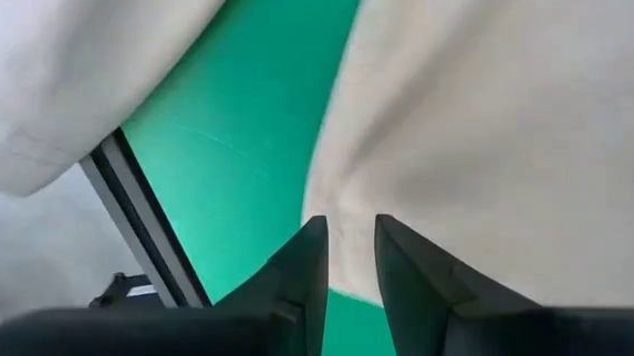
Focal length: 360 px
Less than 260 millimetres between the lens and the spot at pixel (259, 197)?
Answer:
Yes
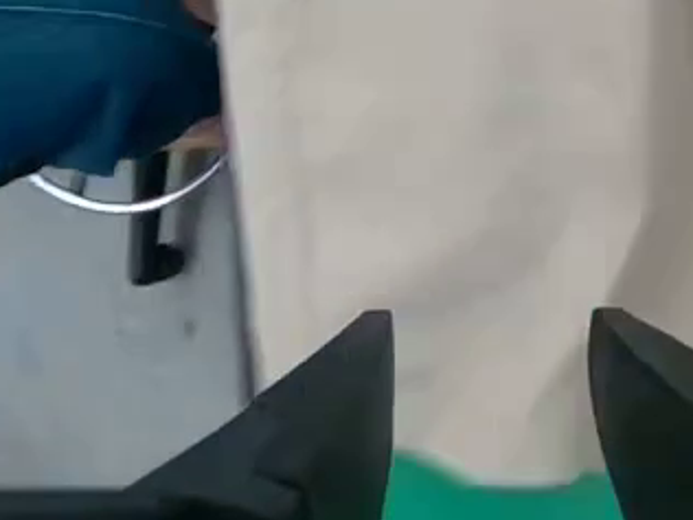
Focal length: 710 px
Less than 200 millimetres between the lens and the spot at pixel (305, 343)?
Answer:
No
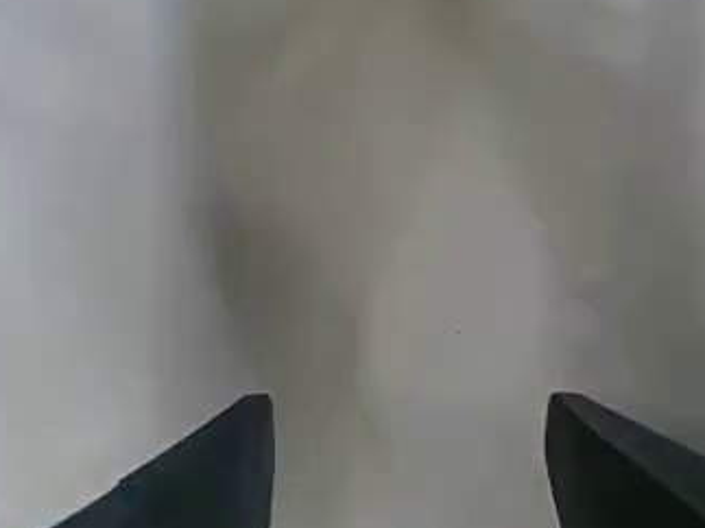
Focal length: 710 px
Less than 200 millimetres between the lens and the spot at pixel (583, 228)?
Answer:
Yes
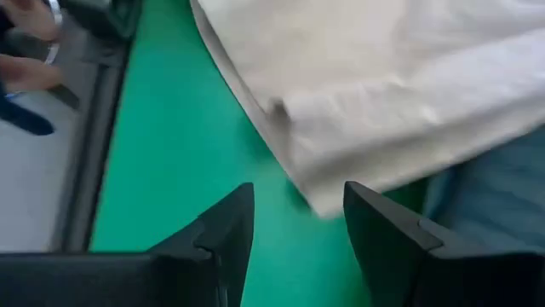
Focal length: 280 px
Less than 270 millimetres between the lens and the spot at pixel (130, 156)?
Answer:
Yes
